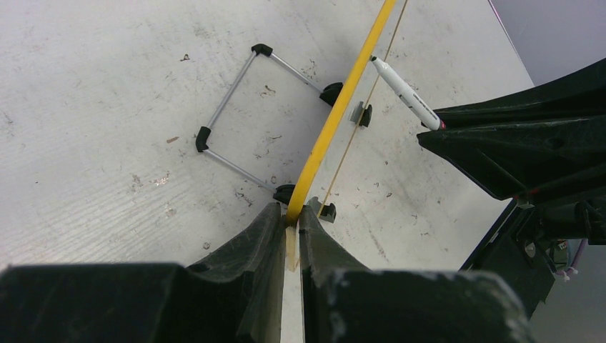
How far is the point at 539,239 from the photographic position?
1.779ft

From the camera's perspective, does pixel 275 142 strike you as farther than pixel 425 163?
No

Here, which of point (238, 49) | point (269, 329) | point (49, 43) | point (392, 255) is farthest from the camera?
point (392, 255)

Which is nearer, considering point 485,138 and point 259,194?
point 485,138

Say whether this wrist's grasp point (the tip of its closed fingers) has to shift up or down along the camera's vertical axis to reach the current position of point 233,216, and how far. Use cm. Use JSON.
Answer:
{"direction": "down", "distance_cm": 2.5}

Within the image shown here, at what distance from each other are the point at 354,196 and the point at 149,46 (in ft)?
0.932

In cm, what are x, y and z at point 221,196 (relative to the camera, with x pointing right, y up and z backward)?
(-8.2, -2.2, -31.7)

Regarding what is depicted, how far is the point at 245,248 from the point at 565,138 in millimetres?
202

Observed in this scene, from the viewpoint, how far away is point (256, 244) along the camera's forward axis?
0.092 metres

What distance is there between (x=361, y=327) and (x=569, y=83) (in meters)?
0.246

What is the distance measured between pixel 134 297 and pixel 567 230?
0.673m

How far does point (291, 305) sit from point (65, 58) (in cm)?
33.8

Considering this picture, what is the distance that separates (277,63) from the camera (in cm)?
37.9

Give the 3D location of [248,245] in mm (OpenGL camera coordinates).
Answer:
(-16, -21, -91)

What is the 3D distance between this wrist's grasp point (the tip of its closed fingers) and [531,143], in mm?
161

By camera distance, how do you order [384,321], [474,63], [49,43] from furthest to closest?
1. [474,63]
2. [49,43]
3. [384,321]

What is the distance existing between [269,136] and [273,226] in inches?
10.00

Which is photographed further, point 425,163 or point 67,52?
point 425,163

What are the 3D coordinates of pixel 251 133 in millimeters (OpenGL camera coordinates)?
(-55, 47, -346)

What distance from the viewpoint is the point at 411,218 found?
0.429m

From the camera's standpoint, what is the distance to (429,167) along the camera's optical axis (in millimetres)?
465

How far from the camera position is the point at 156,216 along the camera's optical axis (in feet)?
0.937

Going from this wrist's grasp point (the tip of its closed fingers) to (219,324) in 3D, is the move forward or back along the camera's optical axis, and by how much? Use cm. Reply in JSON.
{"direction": "back", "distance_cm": 10.0}

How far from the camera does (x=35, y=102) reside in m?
0.261

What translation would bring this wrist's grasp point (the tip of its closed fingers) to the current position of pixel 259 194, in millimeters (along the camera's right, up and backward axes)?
(-41, -3, -186)

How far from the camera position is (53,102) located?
26.7 cm

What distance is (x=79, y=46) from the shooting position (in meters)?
0.285
